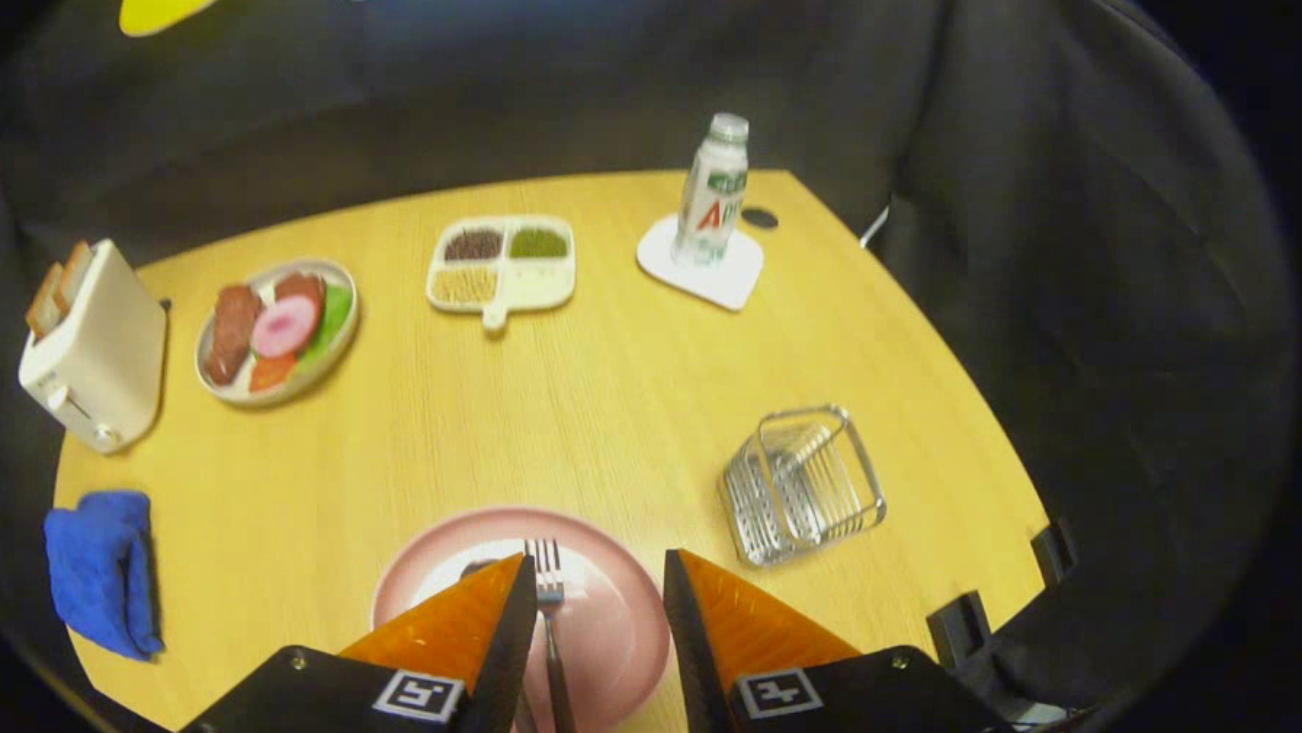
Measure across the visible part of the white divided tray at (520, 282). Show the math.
Physical span ≈ 16.5 cm
Edges: (427, 273), (574, 273)
Span in pixels = 574 − 427 = 147 px
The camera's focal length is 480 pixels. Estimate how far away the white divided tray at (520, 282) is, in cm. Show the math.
Depth = focal length × physical span ÷ span in pixels = 480 × 16.5 ÷ 147 = 53.9 cm
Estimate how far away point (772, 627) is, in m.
0.093
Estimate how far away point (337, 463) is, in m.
0.343
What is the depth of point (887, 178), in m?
0.736
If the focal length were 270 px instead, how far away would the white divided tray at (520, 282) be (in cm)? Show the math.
Depth = focal length × physical span ÷ span in pixels = 270 × 16.5 ÷ 147 = 30.3 cm
